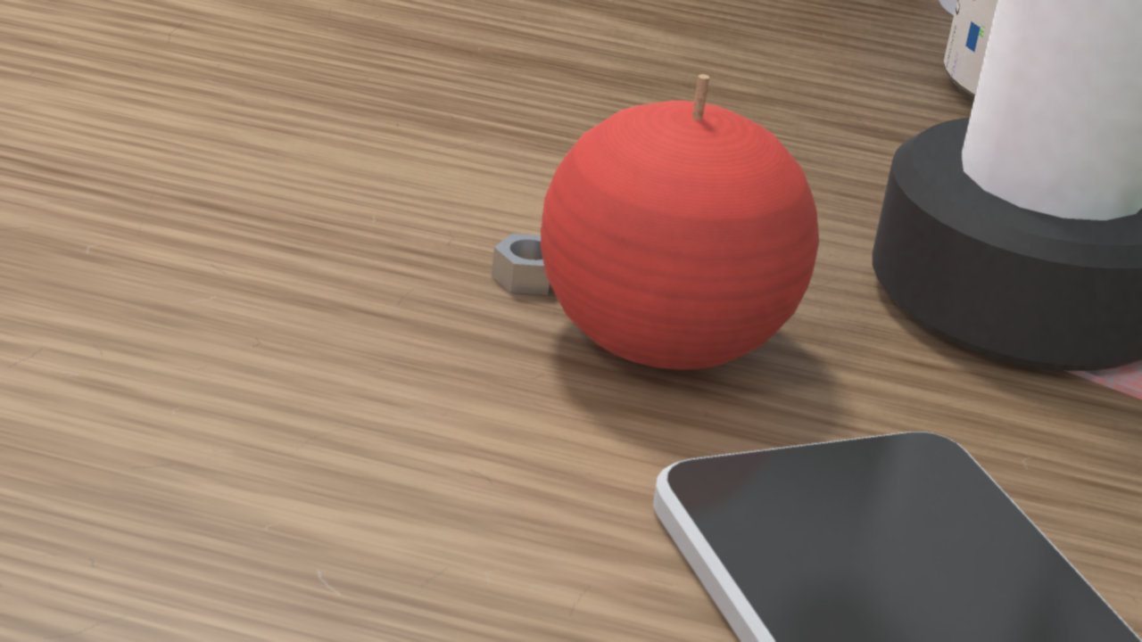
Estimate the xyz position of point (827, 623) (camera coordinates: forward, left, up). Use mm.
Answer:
(361, -48, -57)

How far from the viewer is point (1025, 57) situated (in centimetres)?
45.1

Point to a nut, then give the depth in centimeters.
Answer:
[521,265], 47.0 centimeters

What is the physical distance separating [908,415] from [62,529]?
193 millimetres

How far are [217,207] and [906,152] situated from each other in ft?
0.583

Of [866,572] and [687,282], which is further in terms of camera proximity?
[687,282]

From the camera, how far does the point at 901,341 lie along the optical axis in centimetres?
47.5

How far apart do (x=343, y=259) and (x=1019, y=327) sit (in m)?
0.167

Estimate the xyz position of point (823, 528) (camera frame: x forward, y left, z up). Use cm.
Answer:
(38.8, -5.1, -4.2)

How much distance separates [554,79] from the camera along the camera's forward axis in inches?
23.38

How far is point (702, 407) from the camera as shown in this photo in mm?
438

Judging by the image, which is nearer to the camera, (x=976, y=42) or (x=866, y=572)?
(x=866, y=572)

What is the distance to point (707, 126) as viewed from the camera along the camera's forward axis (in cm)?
42.8

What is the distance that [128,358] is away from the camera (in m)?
0.429

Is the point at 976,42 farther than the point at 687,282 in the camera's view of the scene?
Yes

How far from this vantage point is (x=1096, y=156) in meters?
0.453

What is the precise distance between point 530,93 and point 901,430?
19.3 centimetres

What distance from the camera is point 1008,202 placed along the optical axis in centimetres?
46.5
